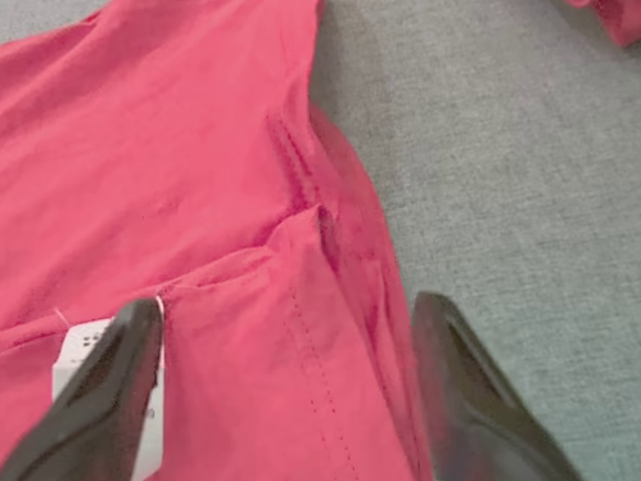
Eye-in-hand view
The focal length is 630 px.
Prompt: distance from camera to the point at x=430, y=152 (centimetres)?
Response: Roughly 20.2 centimetres.

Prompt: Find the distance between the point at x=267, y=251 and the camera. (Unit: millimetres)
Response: Estimated at 178 millimetres.

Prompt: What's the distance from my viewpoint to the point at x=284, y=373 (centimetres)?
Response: About 15.7 centimetres.

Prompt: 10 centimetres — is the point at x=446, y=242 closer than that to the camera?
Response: No.

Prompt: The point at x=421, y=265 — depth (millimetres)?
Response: That's 179 millimetres.

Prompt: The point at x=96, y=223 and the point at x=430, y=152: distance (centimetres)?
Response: The distance is about 10.9 centimetres.

